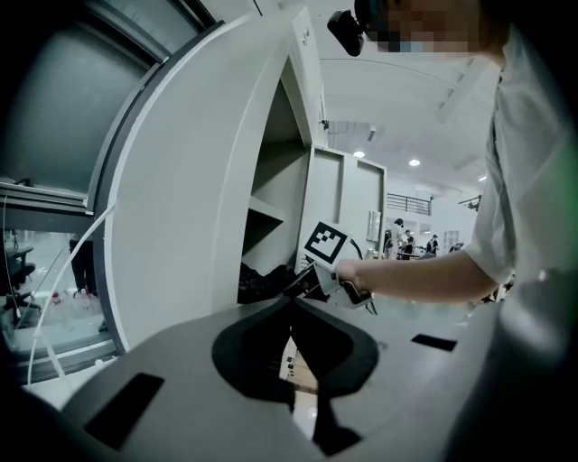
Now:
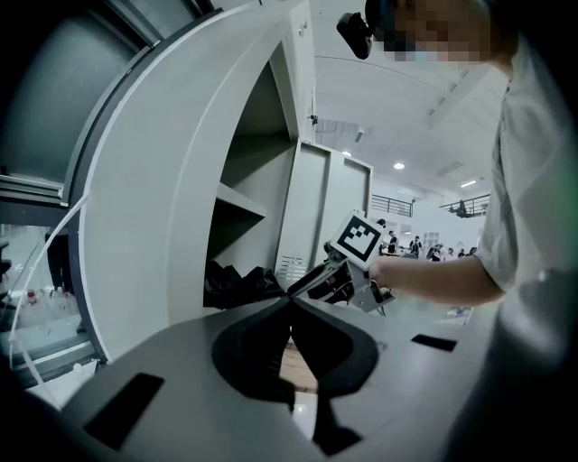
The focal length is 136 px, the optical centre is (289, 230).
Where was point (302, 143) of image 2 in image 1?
[316, 149]
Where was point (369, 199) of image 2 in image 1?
[385, 200]
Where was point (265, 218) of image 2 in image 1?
[283, 222]
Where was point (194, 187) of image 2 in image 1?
[232, 199]
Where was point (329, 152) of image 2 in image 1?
[342, 156]
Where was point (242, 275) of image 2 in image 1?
[263, 274]
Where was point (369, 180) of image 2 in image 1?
[384, 180]
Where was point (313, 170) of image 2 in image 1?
[328, 175]
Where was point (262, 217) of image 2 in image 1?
[281, 222]
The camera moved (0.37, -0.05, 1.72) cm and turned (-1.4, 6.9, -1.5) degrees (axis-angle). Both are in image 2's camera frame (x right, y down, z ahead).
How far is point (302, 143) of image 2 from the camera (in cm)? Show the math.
Match in image 1: (316, 149)
Lens distortion: too large to triangulate
Depth ~ 33.4 cm
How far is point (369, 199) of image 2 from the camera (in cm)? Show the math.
Match in image 1: (385, 200)
Lens distortion: too large to triangulate
Depth ~ 37.8 cm
